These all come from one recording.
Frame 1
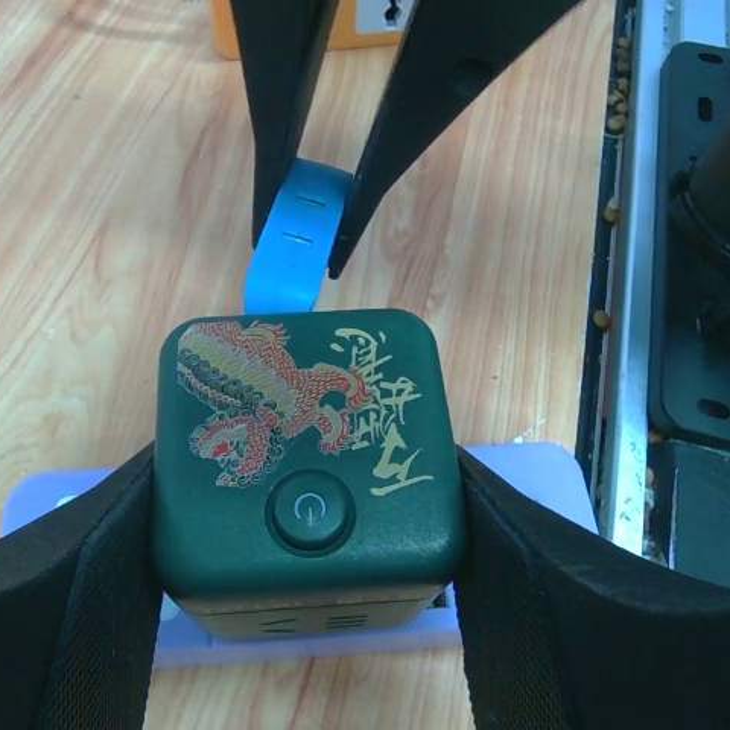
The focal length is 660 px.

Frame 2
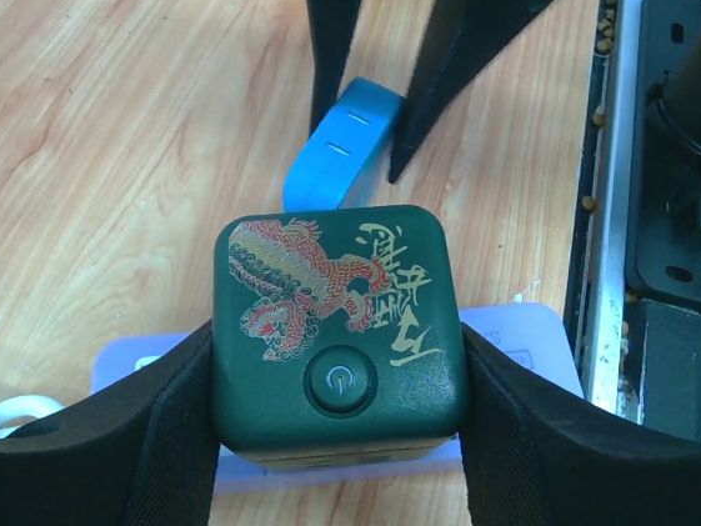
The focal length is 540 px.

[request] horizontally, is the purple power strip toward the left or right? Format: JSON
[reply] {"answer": "right"}
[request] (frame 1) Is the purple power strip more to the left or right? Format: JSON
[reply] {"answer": "right"}
